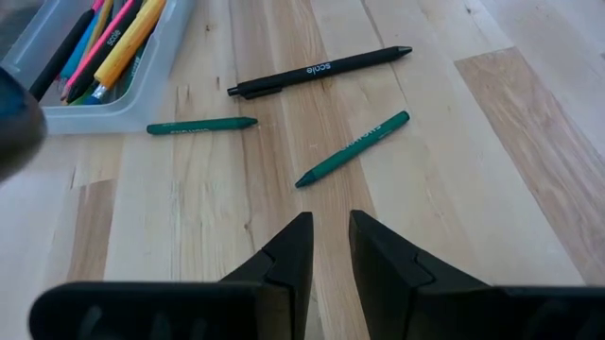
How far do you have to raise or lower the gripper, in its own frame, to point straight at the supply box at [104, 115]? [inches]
0.8 up
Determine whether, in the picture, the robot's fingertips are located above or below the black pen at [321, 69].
below
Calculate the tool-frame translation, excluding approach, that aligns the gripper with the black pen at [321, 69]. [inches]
0.1 right, 2.0 up
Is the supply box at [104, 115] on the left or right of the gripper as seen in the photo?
left
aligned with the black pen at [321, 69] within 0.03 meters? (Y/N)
N
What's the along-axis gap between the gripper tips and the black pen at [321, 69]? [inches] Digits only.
6.0
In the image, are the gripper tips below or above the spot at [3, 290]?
above
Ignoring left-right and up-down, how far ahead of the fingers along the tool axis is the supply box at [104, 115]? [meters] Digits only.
0.118
